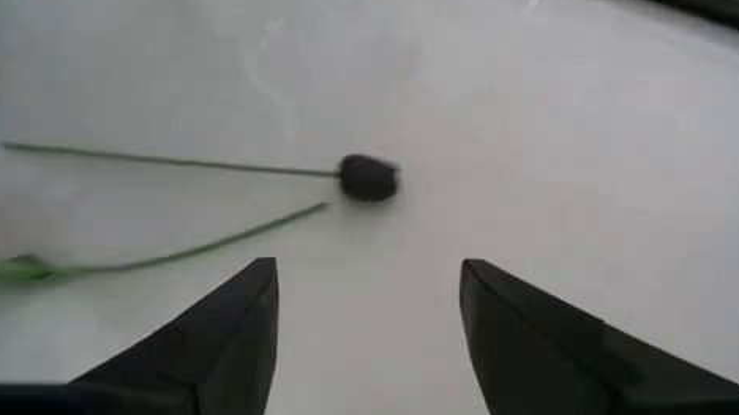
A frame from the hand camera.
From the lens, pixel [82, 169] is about 0.396 metres away.
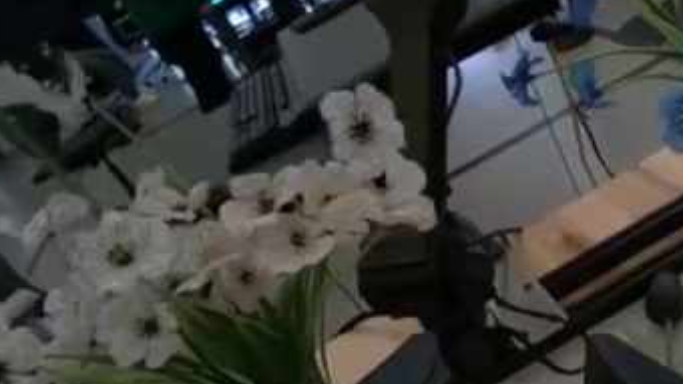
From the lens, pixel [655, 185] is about 0.636 metres away.
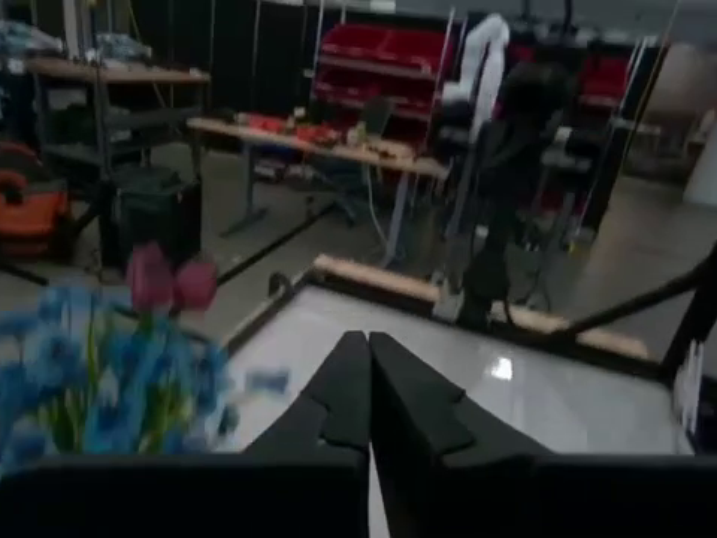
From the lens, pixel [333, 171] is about 4.213 metres away.
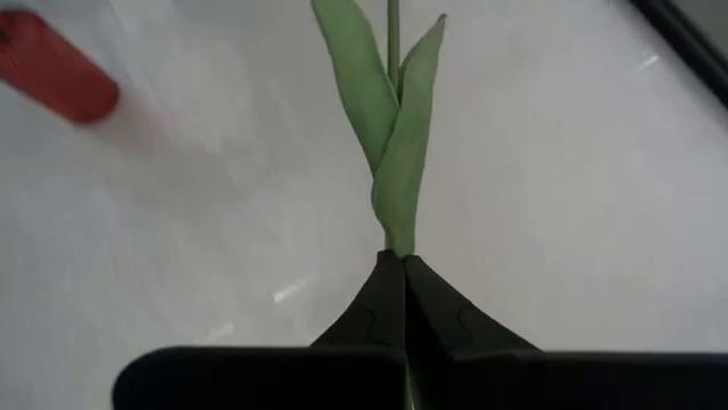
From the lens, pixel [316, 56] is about 0.373 metres away.
